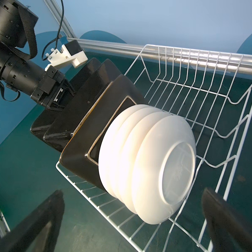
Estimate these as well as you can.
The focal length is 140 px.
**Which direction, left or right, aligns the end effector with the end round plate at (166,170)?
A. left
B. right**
B.

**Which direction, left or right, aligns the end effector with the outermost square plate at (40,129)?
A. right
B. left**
B.

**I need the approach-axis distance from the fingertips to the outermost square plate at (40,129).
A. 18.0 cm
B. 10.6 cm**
A.

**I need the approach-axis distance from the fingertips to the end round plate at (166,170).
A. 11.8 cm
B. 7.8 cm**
A.

